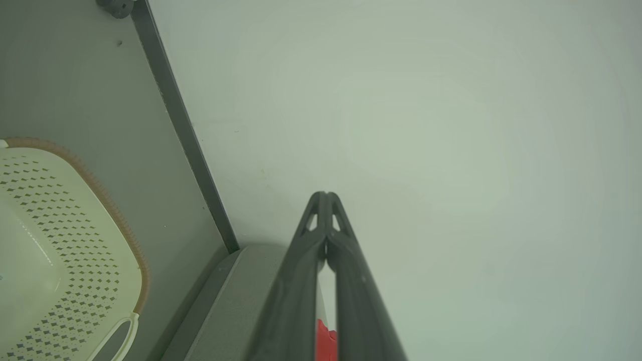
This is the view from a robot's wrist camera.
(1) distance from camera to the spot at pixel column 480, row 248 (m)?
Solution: 0.641 m
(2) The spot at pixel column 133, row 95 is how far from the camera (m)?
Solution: 0.533 m
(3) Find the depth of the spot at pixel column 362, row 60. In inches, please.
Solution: 20.2 in
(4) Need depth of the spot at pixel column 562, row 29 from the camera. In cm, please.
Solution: 43.6 cm
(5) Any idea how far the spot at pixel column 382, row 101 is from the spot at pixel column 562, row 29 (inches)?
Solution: 14.1 in
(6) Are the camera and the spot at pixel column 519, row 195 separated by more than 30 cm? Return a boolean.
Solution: true
